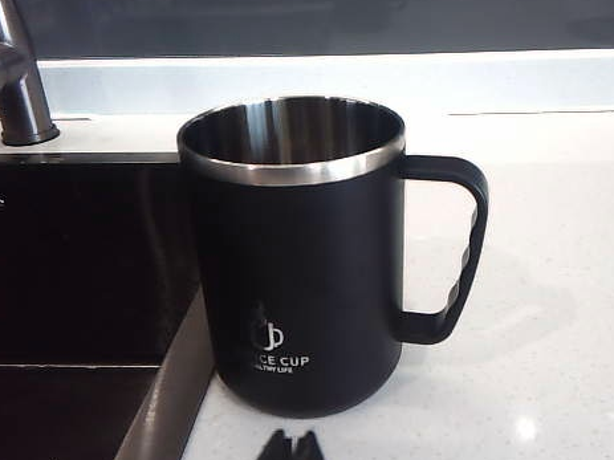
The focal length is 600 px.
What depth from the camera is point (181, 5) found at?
22.94 inches

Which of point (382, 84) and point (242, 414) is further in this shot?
point (382, 84)

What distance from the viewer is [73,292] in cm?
54.7

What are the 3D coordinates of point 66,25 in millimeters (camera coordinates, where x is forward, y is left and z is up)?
(600, 230, 197)

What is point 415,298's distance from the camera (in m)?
0.310

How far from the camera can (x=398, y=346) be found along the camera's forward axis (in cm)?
25.0

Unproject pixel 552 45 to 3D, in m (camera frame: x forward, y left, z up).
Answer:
(0.566, -0.236, 0.178)

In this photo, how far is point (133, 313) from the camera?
55.1cm

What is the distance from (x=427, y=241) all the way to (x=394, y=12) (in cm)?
29.6

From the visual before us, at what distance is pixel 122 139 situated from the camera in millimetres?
555

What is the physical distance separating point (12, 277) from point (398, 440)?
1.411 ft

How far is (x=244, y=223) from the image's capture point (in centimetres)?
19.9

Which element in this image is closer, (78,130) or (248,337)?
(248,337)

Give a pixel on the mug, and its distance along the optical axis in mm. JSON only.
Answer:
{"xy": [301, 255], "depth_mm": 202}

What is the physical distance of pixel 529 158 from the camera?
474 millimetres

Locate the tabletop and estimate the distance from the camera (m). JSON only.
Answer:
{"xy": [612, 344], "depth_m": 0.268}

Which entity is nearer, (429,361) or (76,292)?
(429,361)

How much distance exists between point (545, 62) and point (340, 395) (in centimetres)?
44.1

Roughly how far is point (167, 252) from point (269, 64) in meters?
0.204
